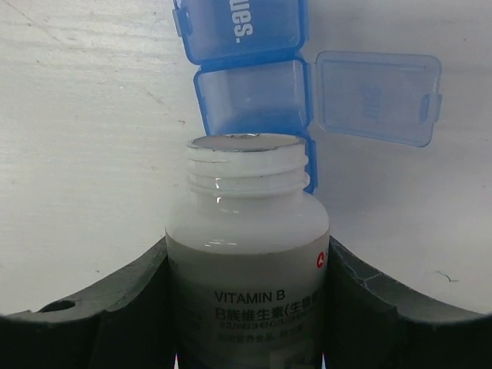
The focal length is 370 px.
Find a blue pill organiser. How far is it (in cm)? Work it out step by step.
Location: (241, 20)
Opposite edges: (174, 6), (424, 145)
Size in the image = √((424 − 174)² + (145 − 6)²) = 286 px
Real size ≈ 8.6 cm
Depth = focal length × real size / size in the image = 370 × 8.6 / 286 = 11.1 cm
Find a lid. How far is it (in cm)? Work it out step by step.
Location: (378, 96)
Opposite edges: (319, 96), (440, 101)
Size in the image = √((440 − 319)² + (101 − 96)²) = 121 px
Real size ≈ 3.7 cm
Depth = focal length × real size / size in the image = 370 × 3.7 / 121 = 11.3 cm
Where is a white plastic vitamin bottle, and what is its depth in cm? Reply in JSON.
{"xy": [248, 235], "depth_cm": 9.3}
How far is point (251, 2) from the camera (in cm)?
10.6
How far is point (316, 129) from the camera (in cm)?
15.4
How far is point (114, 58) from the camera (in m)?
0.137
